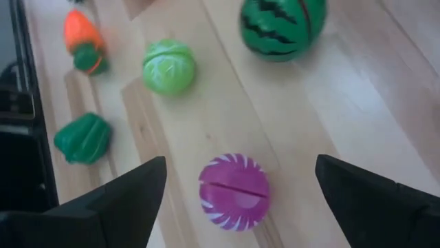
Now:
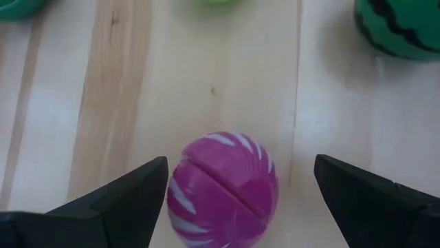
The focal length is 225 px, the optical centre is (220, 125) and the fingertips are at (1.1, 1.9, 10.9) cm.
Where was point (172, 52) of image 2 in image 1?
[177, 127]
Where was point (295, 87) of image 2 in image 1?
[251, 106]
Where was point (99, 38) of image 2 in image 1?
[139, 142]
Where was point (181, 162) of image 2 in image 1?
[199, 186]
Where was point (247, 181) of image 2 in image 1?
[232, 177]
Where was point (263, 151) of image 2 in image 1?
[239, 156]
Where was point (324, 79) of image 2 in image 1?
[265, 90]
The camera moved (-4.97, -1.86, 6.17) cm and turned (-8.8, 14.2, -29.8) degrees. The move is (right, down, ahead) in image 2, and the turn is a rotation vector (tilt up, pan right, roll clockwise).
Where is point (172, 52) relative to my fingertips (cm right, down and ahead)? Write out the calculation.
Match in image 1: (177, 127)
Lens distortion: small
Corrected for the turn = (177, 127) rotated by (8.8, -14.2, 29.8) degrees = (131, 53)
Disparity in x = 131 - 172 = -41 px
Pixels from centre = 131 - 220 = -89 px
Depth = (focal length * move right - pixels from centre * move ahead) / disparity = (225 * (-4.97) - (-89) * 6.17) / (-41) = (-1118.25 - (-549.13)) / (-41) = -569.12 / (-41) = 13.9 cm
Right of the camera = (x - centre x) * depth / focal length = (172 - 220) * 13.9 / 225 = -3.0 cm
Down from the camera = (y - centre y) * depth / focal length = (52 - 125) * 13.9 / 225 = -4.5 cm
Offset = (right, down, depth) - fingertips = (-3.0, -4.5, 13.9) - (1.1, 1.9, 10.9) = (-4.1, -6.4, 3.0) cm
Between the fingers? no
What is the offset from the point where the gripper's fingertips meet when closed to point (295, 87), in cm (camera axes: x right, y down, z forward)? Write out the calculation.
Match in image 1: (251, 106)
Lens distortion: small
Corrected for the turn = (251, 106) rotated by (8.8, -14.2, 29.8) degrees = (212, 76)
Disparity in x = 212 - 295 = -83 px
Pixels from centre = 212 - 220 = -8 px
Depth = (focal length * move right - pixels from centre * move ahead) / disparity = (225 * (-4.97) - (-8) * 6.17) / (-83) = (-1118.25 - (-49.36)) / (-83) = -1068.89 / (-83) = 12.9 cm
Right of the camera = (x - centre x) * depth / focal length = (295 - 220) * 12.9 / 225 = 4.3 cm
Down from the camera = (y - centre y) * depth / focal length = (87 - 125) * 12.9 / 225 = -2.2 cm
Offset = (right, down, depth) - fingertips = (4.3, -2.2, 12.9) - (1.1, 1.9, 10.9) = (3.2, -4.1, 2.0) cm
Between the fingers? no
